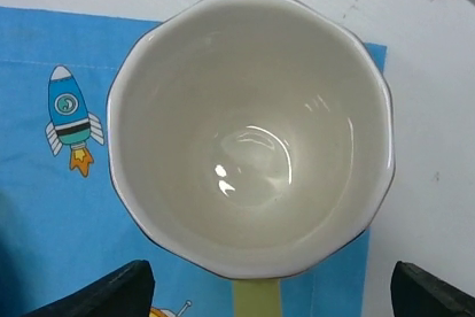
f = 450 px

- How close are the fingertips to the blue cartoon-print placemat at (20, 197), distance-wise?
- 6.1 inches
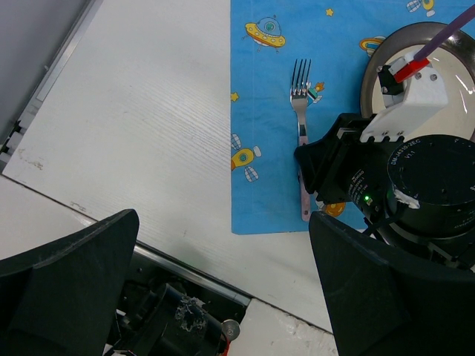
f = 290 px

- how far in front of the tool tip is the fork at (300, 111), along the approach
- 9.5 inches
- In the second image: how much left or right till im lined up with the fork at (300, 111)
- 3.7 inches right
